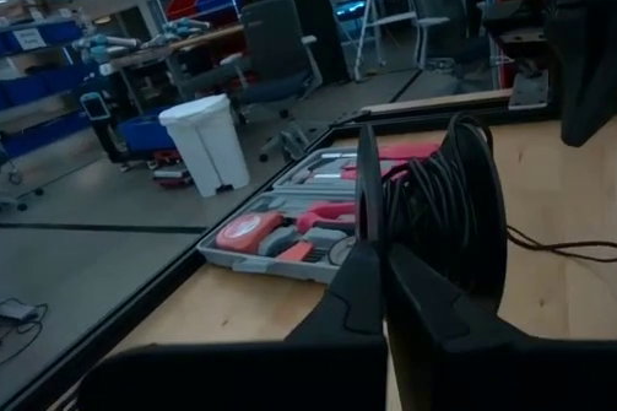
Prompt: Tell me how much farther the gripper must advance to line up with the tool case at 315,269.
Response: 19.1 centimeters.

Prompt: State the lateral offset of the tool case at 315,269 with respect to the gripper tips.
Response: Left: 4.3 centimeters.

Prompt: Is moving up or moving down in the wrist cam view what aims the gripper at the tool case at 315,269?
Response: Down.

